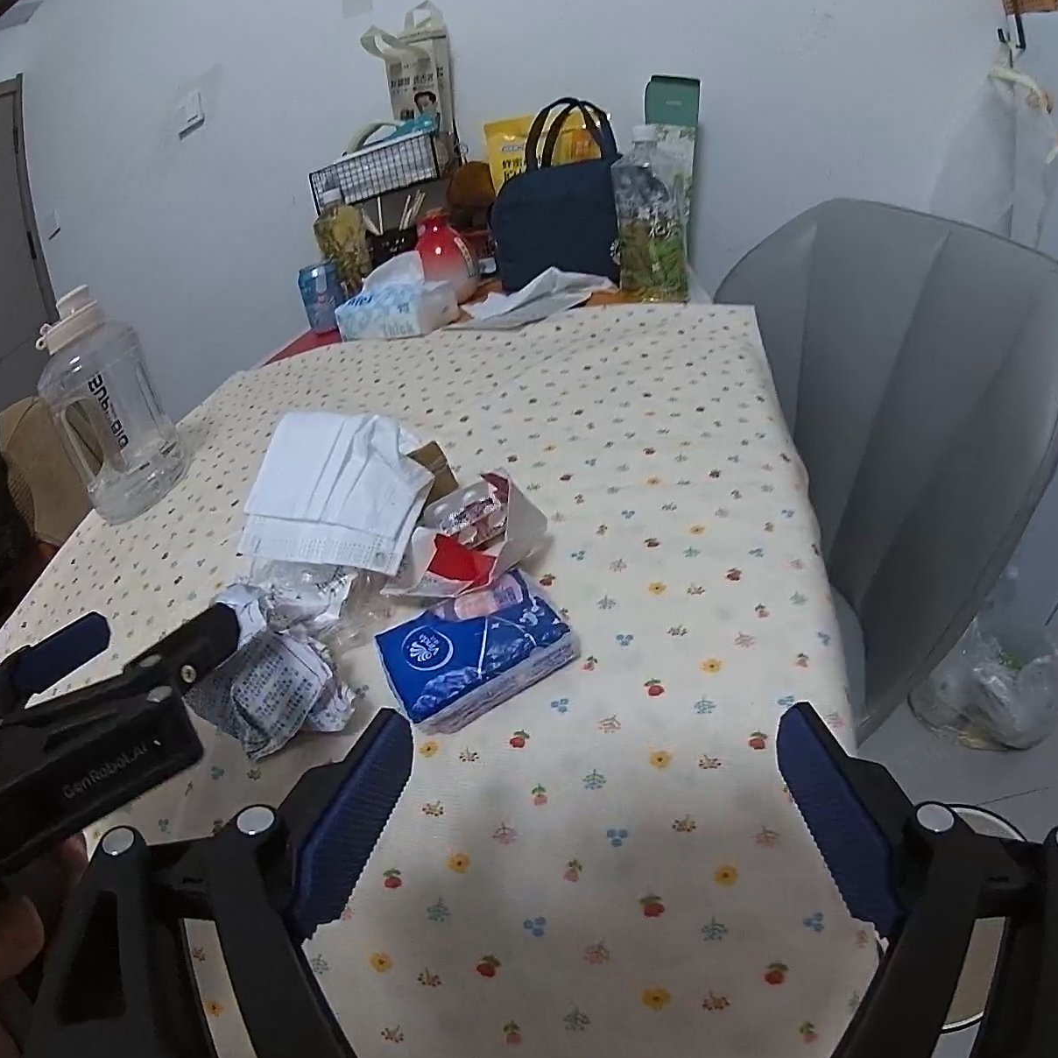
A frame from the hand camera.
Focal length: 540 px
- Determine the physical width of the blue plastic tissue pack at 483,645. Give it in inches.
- Something like 2.9 inches.
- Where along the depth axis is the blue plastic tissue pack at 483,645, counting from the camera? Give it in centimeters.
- 20.7 centimeters.
